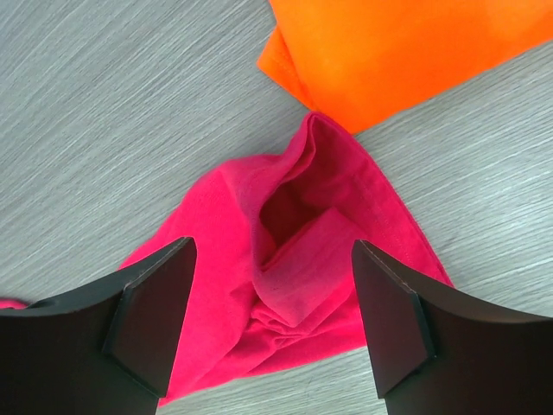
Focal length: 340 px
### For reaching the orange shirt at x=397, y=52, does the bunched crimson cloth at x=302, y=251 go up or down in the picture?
up

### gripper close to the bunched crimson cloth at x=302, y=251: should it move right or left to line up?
right

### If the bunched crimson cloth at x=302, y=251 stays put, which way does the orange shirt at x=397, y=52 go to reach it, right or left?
left

